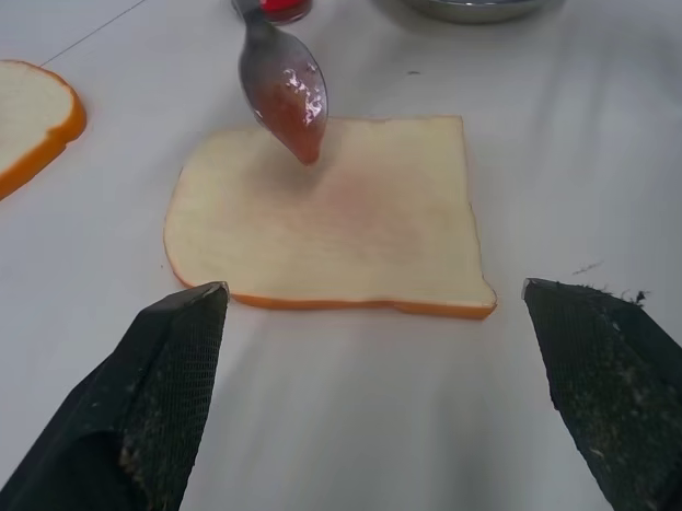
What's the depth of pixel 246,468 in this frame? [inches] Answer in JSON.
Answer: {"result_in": 5.3}
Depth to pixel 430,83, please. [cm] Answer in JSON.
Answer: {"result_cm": 24.6}
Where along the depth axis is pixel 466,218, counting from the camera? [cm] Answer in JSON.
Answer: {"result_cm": 17.8}
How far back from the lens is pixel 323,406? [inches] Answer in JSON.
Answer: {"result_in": 5.7}
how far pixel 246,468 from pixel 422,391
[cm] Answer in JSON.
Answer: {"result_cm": 6.2}
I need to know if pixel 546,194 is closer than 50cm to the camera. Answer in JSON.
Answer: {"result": true}
